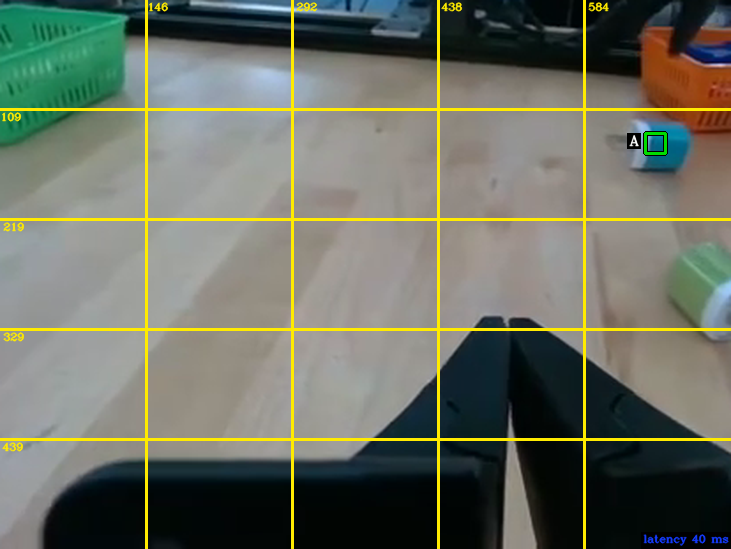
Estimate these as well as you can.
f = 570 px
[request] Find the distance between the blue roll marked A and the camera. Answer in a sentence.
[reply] The depth of the blue roll marked A is 0.370 m.
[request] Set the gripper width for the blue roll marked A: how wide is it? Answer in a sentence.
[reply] A grasp on the blue roll marked A requires a jaw opening of about 0.038 m.
